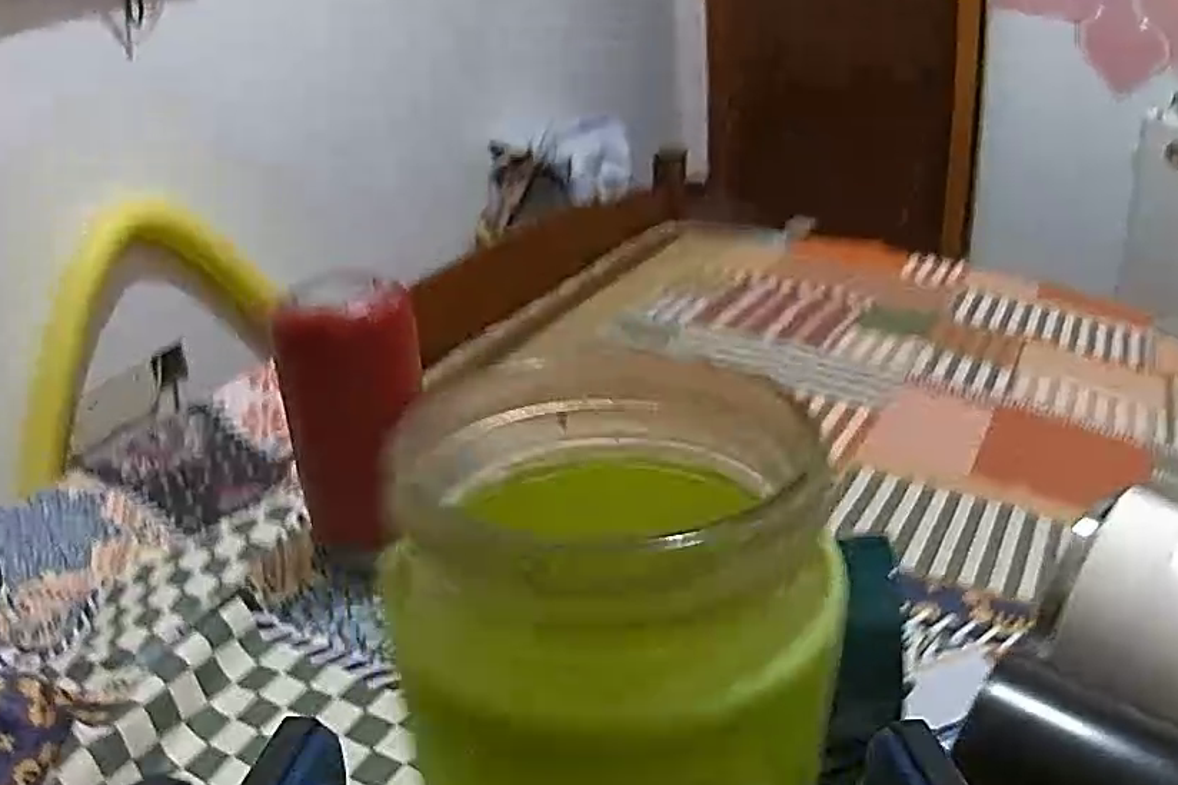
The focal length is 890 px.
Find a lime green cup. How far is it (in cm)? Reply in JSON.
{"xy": [612, 584], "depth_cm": 8.6}
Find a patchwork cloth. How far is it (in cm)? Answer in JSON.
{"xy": [978, 411], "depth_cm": 86.0}
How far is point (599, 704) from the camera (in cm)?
9.0
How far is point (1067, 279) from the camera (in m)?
1.859
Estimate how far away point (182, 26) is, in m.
1.124
